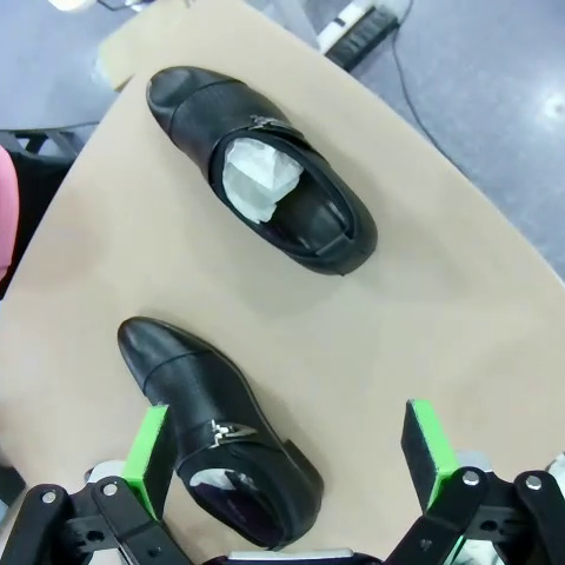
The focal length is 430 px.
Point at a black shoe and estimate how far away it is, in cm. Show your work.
Position in the image: (321, 224)
Endpoints: (222, 202), (299, 132)
Size in pixels = √((299 - 222)² + (202 - 132)²) = 104 px
True size ≈ 7.8 cm
Distance from the camera = focal length · true size / size in pixels = 430 · 7.8 / 104 = 32.2 cm
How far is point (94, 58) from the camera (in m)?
1.469
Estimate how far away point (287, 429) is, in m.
0.413
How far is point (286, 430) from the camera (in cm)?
41.3
